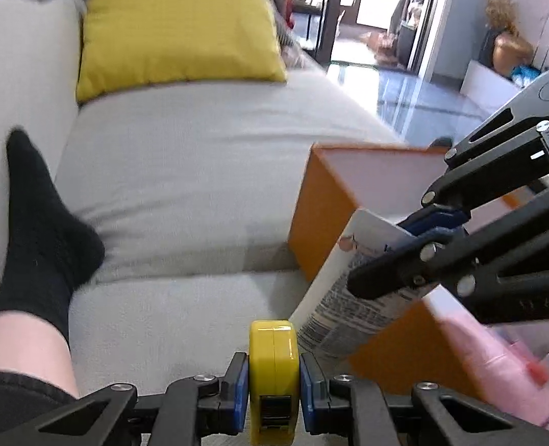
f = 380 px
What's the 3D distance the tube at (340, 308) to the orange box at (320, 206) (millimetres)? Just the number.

130

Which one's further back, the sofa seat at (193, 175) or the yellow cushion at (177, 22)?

yellow cushion

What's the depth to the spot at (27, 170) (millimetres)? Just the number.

348

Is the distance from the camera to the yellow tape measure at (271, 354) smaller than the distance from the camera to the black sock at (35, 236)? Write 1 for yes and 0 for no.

1

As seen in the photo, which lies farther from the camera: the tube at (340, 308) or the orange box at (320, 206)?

orange box

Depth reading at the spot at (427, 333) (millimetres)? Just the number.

205

